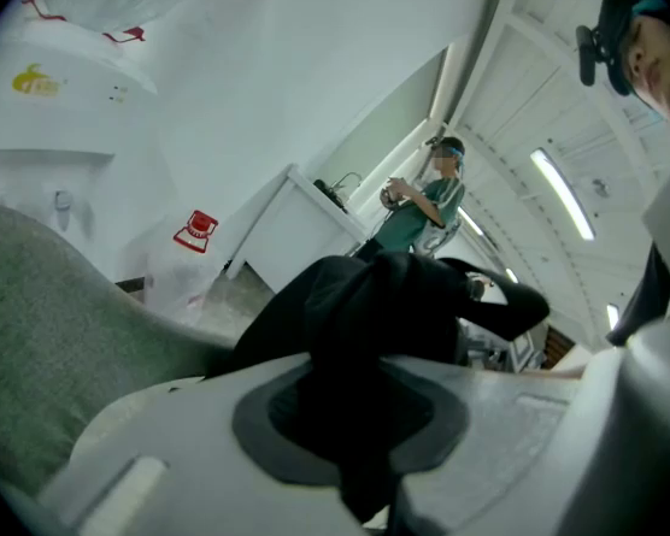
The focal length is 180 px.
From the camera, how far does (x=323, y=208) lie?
0.880 m

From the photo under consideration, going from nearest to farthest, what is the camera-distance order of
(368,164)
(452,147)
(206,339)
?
(206,339) → (452,147) → (368,164)

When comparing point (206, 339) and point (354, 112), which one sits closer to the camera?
point (206, 339)

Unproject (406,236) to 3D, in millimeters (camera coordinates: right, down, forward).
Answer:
(480, -209, 1156)

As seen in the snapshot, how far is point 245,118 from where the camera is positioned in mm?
469

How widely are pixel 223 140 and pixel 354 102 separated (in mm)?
714

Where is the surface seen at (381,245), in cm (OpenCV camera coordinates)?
(31.6, -15.6, 120.6)

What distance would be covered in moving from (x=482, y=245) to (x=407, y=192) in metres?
4.911

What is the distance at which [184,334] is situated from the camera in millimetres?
187

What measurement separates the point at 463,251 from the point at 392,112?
477.6 cm

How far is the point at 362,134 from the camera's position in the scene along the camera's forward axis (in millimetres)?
1289

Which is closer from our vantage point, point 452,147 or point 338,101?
point 338,101

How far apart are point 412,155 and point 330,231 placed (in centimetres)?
306.5

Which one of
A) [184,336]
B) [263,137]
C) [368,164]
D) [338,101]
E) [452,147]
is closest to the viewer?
[184,336]

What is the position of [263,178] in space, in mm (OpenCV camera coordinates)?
(-346, -427, 784)

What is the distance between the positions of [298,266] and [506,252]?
218.89 inches

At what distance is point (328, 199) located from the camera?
0.861 m

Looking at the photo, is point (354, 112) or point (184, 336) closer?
point (184, 336)

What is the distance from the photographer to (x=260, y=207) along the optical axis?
948 mm

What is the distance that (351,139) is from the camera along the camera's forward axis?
1238mm

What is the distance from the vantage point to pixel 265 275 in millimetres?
1047

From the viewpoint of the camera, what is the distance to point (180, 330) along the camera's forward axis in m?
0.182

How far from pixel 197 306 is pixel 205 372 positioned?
0.638 meters
